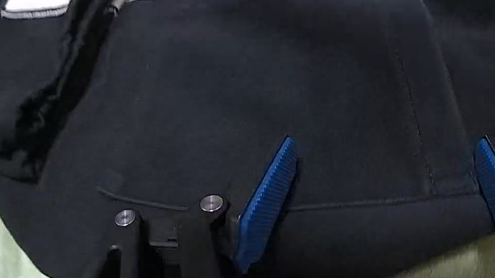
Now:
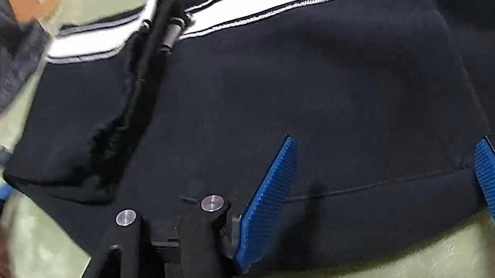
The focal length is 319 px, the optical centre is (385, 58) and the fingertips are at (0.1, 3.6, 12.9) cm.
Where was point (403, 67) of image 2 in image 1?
[376, 57]
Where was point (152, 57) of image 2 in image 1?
[96, 18]
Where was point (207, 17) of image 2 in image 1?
out of view
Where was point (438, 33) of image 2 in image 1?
[419, 22]
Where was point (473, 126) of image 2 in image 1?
[452, 133]
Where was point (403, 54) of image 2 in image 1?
[377, 42]
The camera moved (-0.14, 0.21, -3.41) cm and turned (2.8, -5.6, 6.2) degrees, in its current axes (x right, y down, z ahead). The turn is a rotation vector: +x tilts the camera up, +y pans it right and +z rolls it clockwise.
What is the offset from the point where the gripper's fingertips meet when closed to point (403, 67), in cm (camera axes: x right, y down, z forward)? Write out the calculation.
Match in image 1: (376, 57)
Lens distortion: small
Corrected for the turn = (376, 57) rotated by (-2.8, 5.6, -6.2) degrees = (408, 72)
Shift in x = 408 - 403 = 5 px, too small to triangulate
Estimated depth ≈ 18.4 cm
Right of the camera = (x - centre x) * depth / focal length = (403 - 385) * 18.4 / 319 = 1.0 cm
Down from the camera = (y - centre y) * depth / focal length = (67 - 58) * 18.4 / 319 = 0.5 cm
From the fingertips = (right, down, depth) - fingertips = (1.0, 0.5, 18.4) - (0.1, 3.6, 12.9) = (0.9, -3.1, 5.5) cm
Would closing now pinch that exact spot? no
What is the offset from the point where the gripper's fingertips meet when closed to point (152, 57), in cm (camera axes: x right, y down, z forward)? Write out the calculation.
Match in image 1: (96, 18)
Lens distortion: too large to triangulate
Estimated depth ≈ 21.7 cm
Right of the camera ≈ -19.7 cm
Down from the camera ≈ -0.1 cm
From the fingertips = (right, down, depth) - fingertips = (-19.7, -0.1, 21.7) - (0.1, 3.6, 12.9) = (-19.8, -3.7, 8.8) cm
Would closing now pinch that exact spot? no
